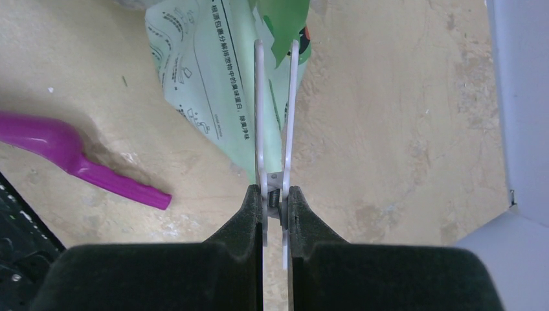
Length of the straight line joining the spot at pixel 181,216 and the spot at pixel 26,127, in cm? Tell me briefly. The distance is about 19.8 cm.
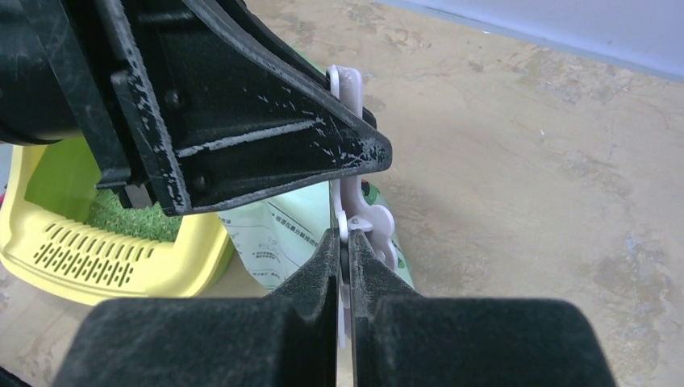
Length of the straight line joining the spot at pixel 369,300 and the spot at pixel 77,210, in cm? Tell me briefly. The distance is about 54.8 cm.
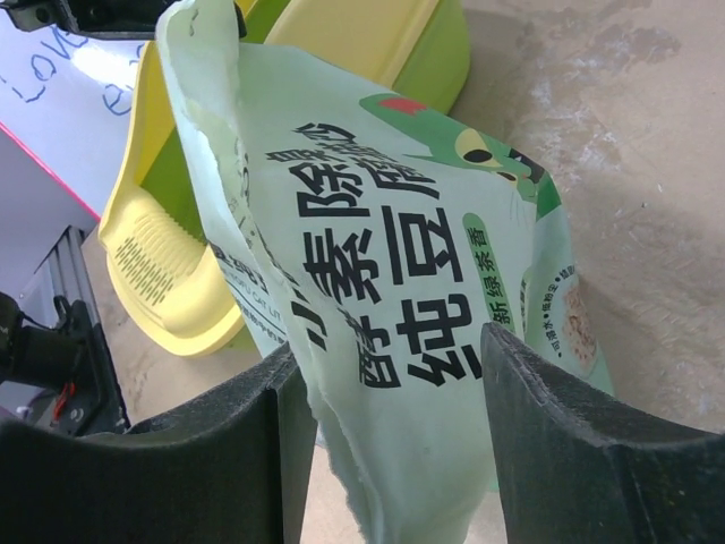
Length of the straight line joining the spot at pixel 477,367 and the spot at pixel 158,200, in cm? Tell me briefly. The distance is about 44.4 cm.
